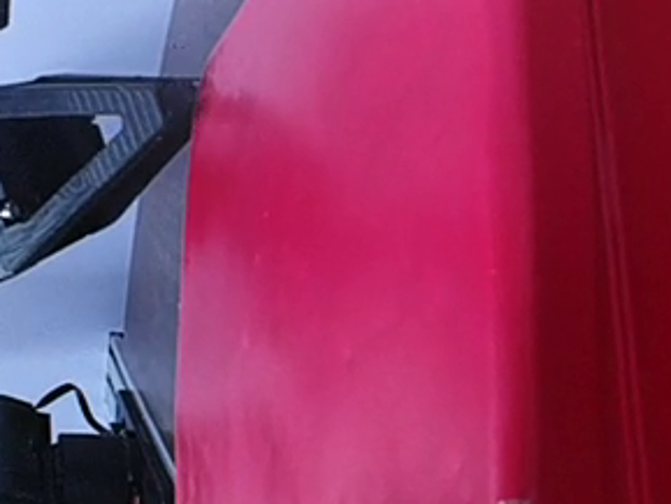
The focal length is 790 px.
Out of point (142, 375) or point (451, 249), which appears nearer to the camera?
point (451, 249)

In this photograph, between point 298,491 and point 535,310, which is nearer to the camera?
point 535,310

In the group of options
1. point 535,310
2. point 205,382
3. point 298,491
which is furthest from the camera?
point 205,382

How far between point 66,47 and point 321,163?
61.1cm

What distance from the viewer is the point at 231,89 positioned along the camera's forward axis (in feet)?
0.715

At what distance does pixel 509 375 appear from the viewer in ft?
0.274

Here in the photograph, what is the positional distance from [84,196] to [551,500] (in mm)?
208

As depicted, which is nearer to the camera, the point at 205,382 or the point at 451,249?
the point at 451,249

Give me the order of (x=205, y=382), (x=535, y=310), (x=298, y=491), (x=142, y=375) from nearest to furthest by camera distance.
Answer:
(x=535, y=310), (x=298, y=491), (x=205, y=382), (x=142, y=375)

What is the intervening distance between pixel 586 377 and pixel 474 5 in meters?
0.049

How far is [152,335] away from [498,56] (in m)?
0.529

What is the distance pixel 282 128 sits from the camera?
0.166 metres

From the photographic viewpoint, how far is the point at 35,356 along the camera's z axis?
74.0 centimetres

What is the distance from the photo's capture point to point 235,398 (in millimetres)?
181

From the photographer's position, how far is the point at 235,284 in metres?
0.188

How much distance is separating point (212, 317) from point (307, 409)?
7.8cm

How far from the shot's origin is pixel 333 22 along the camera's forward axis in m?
0.146

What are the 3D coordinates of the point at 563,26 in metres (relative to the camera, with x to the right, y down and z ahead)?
(0.028, -0.029, 0.095)

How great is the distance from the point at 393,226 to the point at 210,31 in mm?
443

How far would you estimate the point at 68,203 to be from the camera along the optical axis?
0.827ft

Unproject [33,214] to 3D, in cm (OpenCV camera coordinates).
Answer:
(-10.3, -1.3, 25.6)

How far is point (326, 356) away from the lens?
5.11 inches

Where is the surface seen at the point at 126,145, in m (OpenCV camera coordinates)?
(-0.069, -0.035, 0.253)
